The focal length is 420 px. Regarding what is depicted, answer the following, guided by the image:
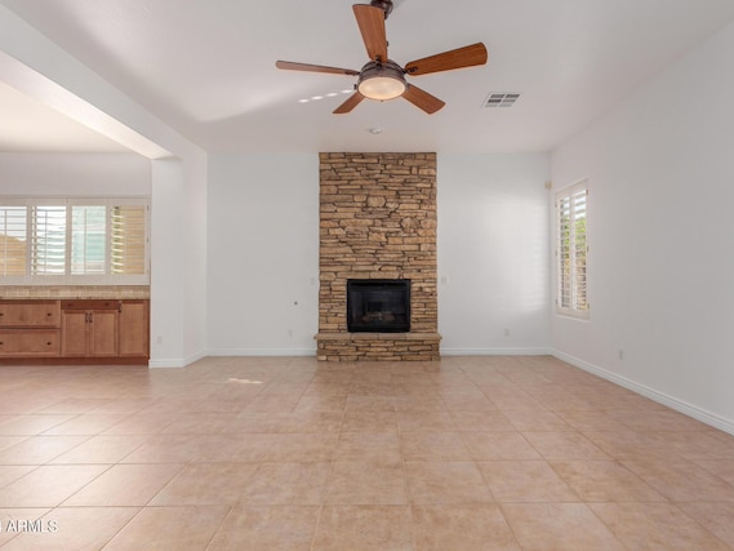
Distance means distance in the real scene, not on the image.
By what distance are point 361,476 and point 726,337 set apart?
2.94 metres

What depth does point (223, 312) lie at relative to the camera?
6.44 meters

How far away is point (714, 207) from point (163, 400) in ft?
16.9

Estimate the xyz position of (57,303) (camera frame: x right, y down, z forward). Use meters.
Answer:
(-4.26, 0.39, 5.89)

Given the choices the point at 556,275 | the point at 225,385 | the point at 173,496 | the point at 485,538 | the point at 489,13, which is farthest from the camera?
the point at 556,275

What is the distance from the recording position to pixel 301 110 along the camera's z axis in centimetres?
469

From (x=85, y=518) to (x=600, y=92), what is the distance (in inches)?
210

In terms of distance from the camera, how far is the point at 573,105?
14.9 ft

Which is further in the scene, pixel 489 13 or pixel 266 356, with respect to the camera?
pixel 266 356

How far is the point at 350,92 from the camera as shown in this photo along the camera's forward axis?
423cm

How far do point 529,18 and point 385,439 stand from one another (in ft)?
10.7

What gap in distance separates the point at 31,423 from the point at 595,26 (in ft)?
18.0

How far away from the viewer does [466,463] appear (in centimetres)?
265

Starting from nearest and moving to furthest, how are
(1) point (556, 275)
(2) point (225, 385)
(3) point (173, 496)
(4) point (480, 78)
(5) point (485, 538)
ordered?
(5) point (485, 538) → (3) point (173, 496) → (4) point (480, 78) → (2) point (225, 385) → (1) point (556, 275)

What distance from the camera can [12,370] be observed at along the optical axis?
5.66m

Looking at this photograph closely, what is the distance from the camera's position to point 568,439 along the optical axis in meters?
3.04

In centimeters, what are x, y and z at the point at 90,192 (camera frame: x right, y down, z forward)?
(-407, -122, 629)

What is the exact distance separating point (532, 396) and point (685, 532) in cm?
223

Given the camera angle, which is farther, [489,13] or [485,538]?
[489,13]

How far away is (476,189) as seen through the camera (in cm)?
642

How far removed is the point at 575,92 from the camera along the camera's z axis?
4.22m

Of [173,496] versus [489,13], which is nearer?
[173,496]

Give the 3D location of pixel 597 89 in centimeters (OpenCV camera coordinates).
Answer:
(234, -188, 416)
